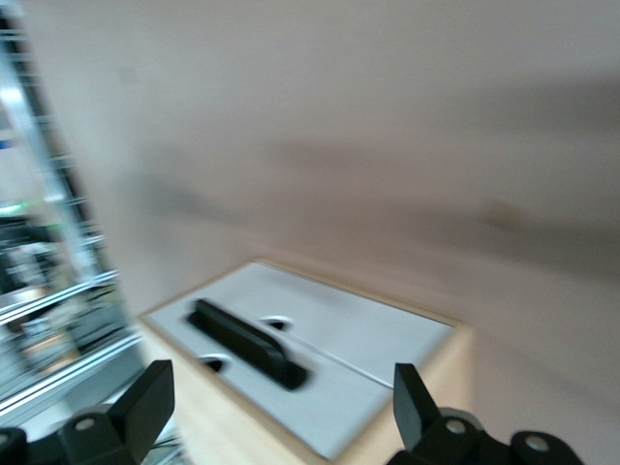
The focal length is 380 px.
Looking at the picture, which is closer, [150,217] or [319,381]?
[319,381]

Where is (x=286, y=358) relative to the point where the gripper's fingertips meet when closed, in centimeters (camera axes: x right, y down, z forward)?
(-1.2, 5.0, 16.6)

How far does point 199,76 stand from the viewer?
537 millimetres

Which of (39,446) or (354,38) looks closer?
(39,446)

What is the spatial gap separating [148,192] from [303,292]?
0.54m

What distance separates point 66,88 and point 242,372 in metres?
1.01

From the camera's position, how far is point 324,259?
0.49 metres

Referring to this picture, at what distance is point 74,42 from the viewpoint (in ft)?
2.71

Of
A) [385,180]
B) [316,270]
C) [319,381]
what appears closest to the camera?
[319,381]

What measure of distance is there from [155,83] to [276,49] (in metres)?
0.32

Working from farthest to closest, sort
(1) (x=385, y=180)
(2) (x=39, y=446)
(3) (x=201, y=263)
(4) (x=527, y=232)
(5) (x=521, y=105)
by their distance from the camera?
(3) (x=201, y=263) > (1) (x=385, y=180) > (4) (x=527, y=232) > (5) (x=521, y=105) > (2) (x=39, y=446)

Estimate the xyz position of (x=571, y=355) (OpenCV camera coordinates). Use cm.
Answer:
(21.4, 10.0, 30.8)

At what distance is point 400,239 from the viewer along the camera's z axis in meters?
0.39

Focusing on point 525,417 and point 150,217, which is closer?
point 525,417

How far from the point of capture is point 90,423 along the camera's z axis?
0.344ft

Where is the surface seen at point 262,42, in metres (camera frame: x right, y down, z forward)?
(-0.057, -0.219, 0.425)

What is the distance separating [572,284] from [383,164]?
0.19m

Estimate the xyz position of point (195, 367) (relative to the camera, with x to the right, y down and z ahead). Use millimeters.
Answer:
(-115, 131, 367)

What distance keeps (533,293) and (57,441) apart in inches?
12.99

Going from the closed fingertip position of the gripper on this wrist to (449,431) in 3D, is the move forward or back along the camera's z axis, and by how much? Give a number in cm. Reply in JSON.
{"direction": "back", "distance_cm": 6.2}

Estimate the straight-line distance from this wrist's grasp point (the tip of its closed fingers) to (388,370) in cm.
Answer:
18.5

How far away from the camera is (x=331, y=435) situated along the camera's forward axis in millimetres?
270

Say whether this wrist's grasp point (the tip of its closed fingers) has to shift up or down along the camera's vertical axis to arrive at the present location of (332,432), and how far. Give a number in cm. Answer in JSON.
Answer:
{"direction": "down", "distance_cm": 8.6}

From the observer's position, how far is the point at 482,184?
0.31 meters

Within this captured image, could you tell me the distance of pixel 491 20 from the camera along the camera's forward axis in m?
0.26

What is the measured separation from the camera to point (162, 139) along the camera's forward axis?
2.286ft

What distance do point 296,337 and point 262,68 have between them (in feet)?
1.01
